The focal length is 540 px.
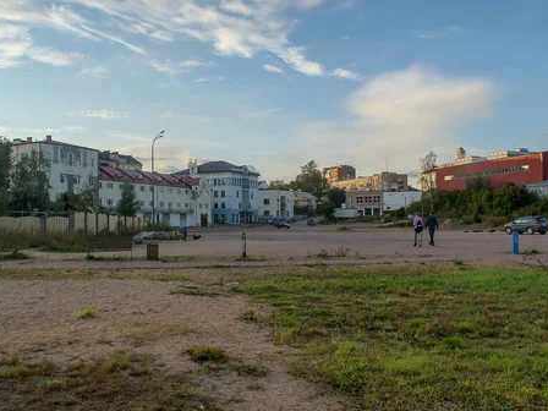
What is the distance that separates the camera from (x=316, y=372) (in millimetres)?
5389

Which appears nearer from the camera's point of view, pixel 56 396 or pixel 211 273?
pixel 56 396

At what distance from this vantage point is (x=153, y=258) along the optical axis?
20487 mm

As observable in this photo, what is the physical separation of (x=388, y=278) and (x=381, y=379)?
856 centimetres

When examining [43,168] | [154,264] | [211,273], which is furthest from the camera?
[43,168]

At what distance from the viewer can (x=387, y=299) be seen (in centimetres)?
1028

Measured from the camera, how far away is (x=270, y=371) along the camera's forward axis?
214 inches

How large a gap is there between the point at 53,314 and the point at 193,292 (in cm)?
311

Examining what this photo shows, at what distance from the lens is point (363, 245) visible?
105 ft

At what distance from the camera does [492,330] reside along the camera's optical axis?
24.5 ft

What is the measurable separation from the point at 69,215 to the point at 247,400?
3171 centimetres

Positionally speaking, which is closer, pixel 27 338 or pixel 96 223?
pixel 27 338

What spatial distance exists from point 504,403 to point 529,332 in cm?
318

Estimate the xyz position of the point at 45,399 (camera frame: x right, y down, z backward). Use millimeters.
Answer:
(-1918, 1630, -4473)

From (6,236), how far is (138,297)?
2160 cm

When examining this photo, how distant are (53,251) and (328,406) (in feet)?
78.1

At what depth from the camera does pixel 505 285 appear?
38.6ft

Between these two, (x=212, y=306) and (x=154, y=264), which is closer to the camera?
(x=212, y=306)

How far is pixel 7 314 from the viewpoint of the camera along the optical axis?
800cm

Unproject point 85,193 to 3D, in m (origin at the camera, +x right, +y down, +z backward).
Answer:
(-16.71, -1.02, -47.10)

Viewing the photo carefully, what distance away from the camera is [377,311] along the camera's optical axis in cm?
877

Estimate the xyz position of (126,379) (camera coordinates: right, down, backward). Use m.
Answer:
(-1.38, 1.64, -5.01)

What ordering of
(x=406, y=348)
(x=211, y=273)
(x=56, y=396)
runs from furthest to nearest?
1. (x=211, y=273)
2. (x=406, y=348)
3. (x=56, y=396)
